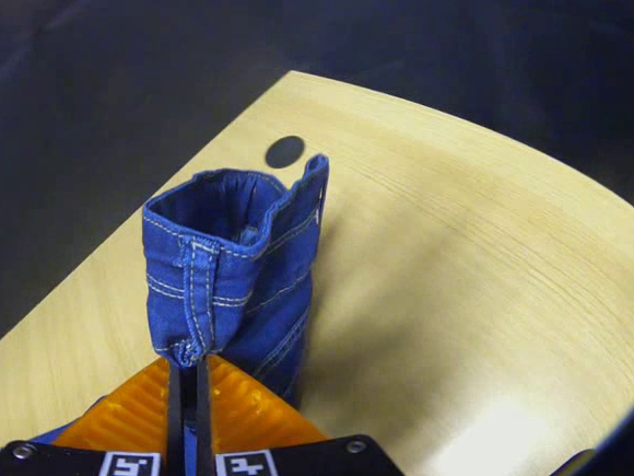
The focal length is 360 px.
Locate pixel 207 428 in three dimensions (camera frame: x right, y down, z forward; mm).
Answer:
(-26, 65, 87)

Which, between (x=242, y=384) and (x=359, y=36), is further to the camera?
(x=359, y=36)

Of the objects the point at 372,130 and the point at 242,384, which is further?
the point at 372,130

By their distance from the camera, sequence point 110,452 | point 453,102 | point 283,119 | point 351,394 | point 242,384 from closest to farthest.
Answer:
point 110,452, point 242,384, point 351,394, point 283,119, point 453,102

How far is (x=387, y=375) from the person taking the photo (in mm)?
231

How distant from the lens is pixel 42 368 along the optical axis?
0.346 metres

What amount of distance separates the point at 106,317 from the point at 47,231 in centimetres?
16.3

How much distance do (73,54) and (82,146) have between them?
0.425 ft

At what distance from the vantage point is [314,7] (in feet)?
1.344

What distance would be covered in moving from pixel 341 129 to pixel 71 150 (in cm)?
31.8

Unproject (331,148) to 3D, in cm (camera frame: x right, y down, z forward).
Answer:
(2.0, -10.7, 36.9)

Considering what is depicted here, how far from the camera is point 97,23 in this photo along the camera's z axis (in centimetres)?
24.2

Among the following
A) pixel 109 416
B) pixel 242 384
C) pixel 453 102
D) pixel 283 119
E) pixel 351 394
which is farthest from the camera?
pixel 453 102

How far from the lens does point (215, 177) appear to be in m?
0.154

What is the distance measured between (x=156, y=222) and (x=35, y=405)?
46.1 cm

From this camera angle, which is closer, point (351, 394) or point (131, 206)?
point (351, 394)

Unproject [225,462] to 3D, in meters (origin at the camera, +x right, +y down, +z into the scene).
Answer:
(-0.015, 0.061, 0.066)

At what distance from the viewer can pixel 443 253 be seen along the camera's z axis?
26.5 centimetres

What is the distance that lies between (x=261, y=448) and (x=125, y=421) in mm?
41

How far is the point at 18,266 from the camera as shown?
0.361 metres

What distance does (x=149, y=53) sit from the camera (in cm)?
30.7

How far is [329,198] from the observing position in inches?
13.11

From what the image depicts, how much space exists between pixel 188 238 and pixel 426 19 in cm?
61.1
